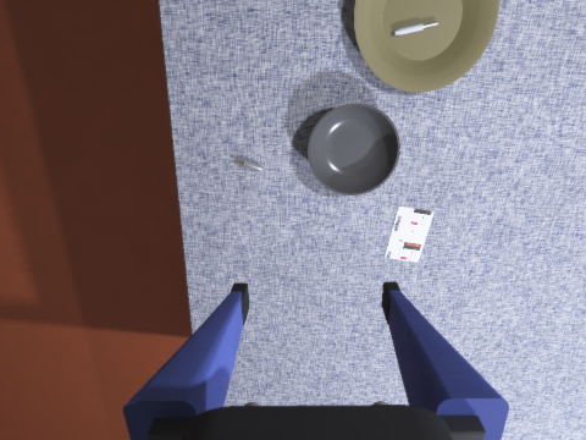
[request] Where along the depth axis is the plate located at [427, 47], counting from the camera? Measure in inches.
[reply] 16.5
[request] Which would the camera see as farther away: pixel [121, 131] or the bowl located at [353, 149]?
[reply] pixel [121, 131]
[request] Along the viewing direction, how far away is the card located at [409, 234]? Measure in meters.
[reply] 0.521
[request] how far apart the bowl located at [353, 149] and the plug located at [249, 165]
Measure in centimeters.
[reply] 14.1
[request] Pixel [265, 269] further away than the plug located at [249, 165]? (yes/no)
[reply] Yes
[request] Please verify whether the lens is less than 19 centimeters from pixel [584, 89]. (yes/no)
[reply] No
